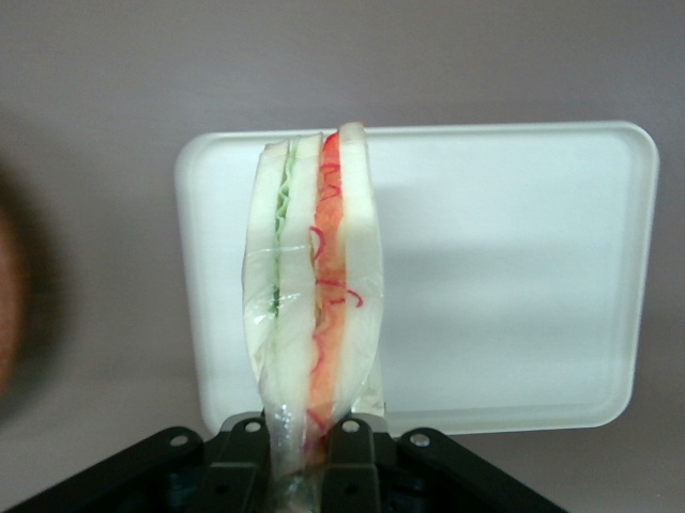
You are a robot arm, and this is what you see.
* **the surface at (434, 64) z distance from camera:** 32.2 cm
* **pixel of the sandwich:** (316, 289)
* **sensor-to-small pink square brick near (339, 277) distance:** not in frame
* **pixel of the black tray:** not in frame
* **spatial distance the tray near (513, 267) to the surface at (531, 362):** 9.0 cm
